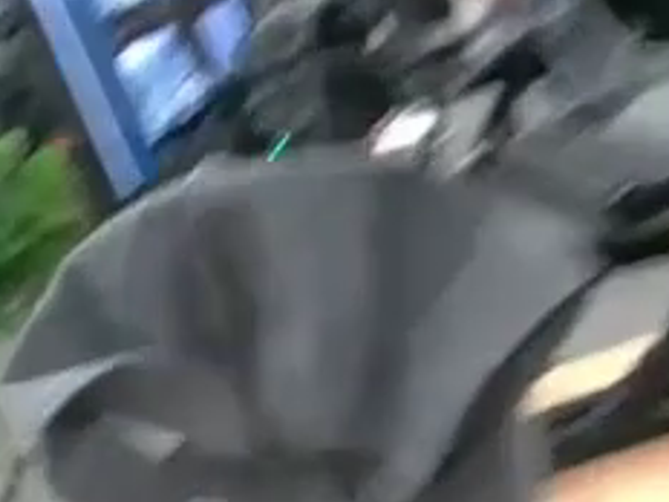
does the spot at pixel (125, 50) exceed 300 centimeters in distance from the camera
no
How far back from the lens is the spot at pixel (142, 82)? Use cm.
124 centimeters or so.
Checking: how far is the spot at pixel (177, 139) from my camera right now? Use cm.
It's about 130 centimeters away.
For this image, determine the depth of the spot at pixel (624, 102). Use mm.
Roughly 1451 millimeters from the viewpoint.
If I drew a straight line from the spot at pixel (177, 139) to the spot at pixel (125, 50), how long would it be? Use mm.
About 144 millimeters, straight-line.
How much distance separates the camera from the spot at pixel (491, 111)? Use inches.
Looks like 60 inches.
